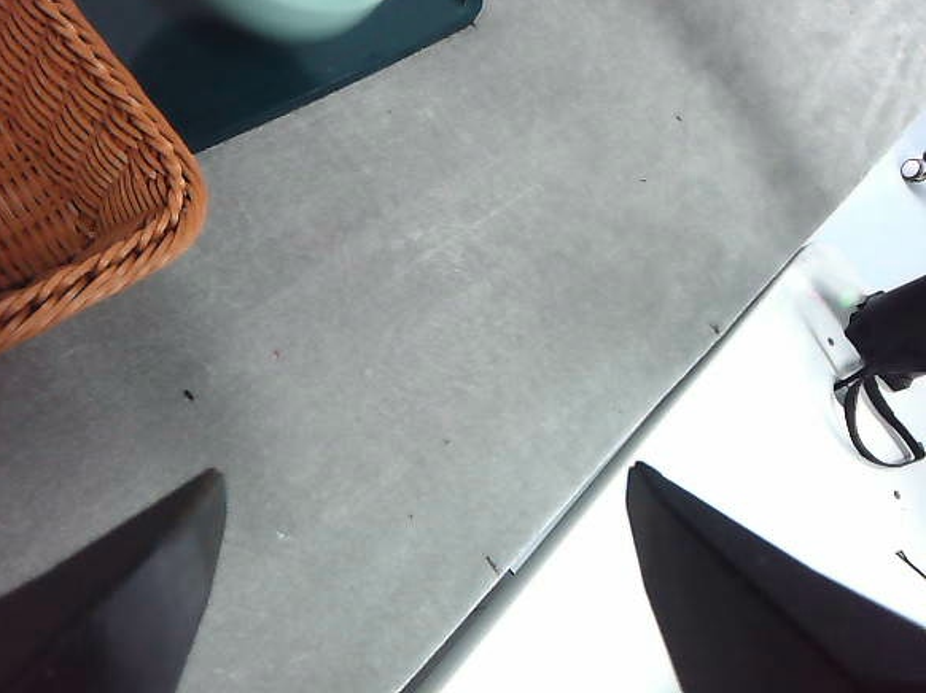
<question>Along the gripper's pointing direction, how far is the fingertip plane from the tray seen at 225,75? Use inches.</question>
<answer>11.1</answer>
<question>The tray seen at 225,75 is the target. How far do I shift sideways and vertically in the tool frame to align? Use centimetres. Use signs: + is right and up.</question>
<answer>[-10.5, 5.5]</answer>
